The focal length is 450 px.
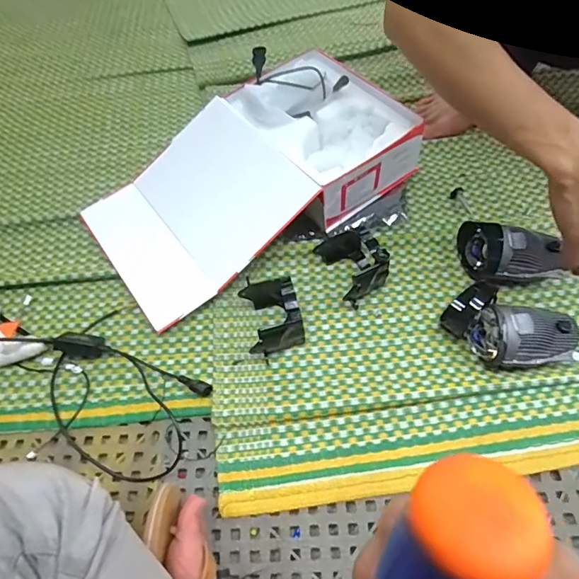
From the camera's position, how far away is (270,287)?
648 millimetres

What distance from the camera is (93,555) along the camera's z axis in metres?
0.33

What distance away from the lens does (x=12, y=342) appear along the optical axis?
623 mm

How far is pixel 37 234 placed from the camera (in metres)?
0.75

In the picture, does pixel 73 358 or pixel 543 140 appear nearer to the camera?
pixel 543 140

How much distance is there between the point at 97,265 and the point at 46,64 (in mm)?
592

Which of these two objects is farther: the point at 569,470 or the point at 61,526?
the point at 569,470

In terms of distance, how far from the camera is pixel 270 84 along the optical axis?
2.502 feet

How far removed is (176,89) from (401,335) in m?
0.69

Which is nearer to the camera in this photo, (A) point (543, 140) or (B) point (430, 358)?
(A) point (543, 140)

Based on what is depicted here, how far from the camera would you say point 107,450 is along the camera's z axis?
576 mm

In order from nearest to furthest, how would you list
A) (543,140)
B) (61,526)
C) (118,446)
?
(61,526), (543,140), (118,446)

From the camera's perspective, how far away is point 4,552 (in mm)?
303

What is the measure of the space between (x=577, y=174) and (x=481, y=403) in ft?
0.94

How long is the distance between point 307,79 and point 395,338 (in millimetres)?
478

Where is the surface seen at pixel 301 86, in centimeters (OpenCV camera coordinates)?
(2.2, -35.3, 78.8)

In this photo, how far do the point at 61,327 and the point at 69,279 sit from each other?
0.256 feet

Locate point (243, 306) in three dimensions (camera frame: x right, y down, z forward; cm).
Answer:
(-6.7, 2.6, 66.8)

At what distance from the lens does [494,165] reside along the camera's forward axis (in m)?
0.78

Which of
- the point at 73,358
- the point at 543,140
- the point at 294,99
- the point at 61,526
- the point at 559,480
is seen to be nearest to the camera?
the point at 61,526

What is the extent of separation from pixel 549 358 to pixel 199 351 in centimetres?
45.3

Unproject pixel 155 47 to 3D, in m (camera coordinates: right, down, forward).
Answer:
(-0.302, -0.546, 1.018)

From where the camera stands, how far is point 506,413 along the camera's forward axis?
1.840ft
